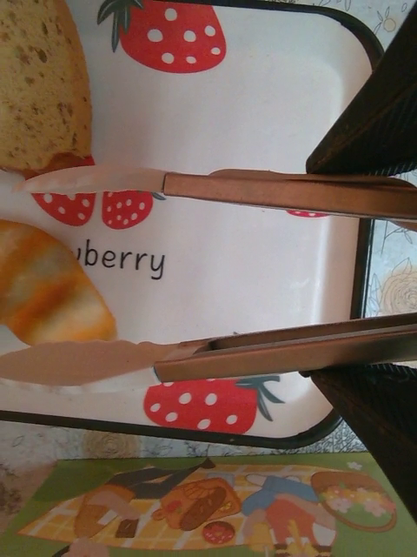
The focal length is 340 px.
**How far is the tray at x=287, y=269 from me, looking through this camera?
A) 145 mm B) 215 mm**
B) 215 mm

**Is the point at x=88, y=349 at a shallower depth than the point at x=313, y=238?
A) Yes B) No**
A) Yes

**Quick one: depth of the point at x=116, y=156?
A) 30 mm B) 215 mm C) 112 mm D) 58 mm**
B) 215 mm

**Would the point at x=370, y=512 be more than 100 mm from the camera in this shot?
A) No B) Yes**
B) Yes

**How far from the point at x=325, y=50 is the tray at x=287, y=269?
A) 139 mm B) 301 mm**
A) 139 mm

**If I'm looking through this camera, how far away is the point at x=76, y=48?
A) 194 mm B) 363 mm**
A) 194 mm

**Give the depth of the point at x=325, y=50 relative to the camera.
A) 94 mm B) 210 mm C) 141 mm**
B) 210 mm

